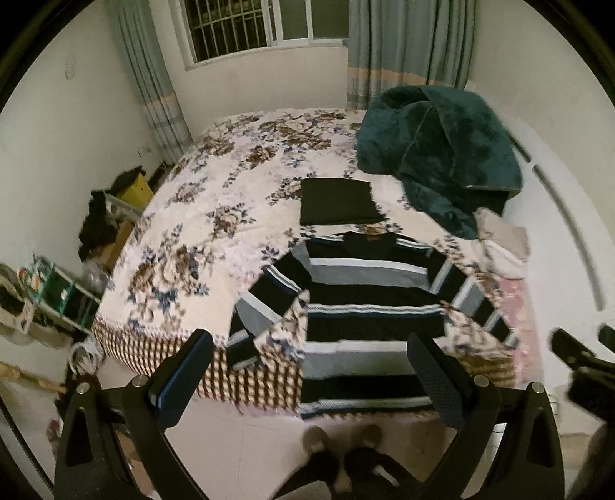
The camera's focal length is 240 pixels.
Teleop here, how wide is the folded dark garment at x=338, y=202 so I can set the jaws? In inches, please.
11.3 in
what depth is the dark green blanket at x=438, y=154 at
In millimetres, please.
873 mm
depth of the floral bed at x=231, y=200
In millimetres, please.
993 mm
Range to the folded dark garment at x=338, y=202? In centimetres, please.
91.4 cm
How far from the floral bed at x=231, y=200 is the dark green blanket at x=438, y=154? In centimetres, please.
96.0 cm
